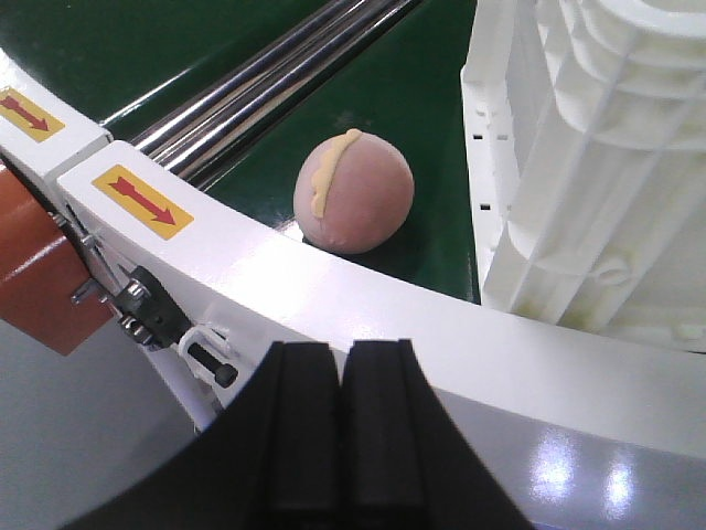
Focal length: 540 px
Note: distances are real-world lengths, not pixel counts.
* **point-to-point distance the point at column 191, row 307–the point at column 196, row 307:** 10 millimeters
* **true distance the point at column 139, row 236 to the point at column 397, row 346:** 298 millimeters
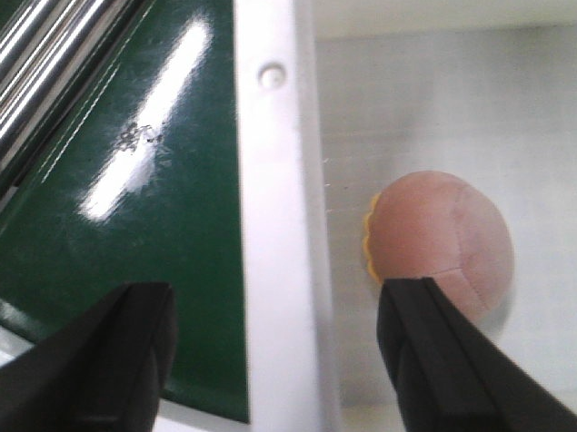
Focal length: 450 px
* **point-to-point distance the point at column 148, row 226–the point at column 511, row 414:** 281 millimeters
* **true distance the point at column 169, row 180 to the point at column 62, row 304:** 112 millimeters
